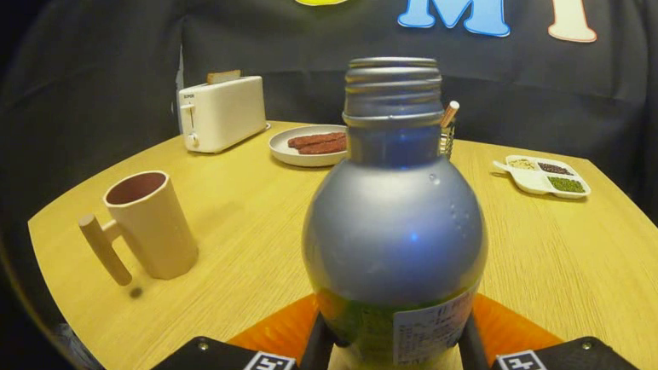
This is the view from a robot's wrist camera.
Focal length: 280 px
Estimate how far from the lens the spot at pixel (209,45) is. Answer in centimetres. Answer: 95.7 centimetres
How far away does the wooden table located at (580,265) sit from the point where this was shot? Answer in centimetres. Answer: 19.3 centimetres
How do the spot at pixel (241,19) and the spot at pixel (160,199) compare, which is closer to the camera? Answer: the spot at pixel (160,199)
what depth is the spot at pixel (533,337) at
Answer in centimetres. Answer: 7.2 centimetres
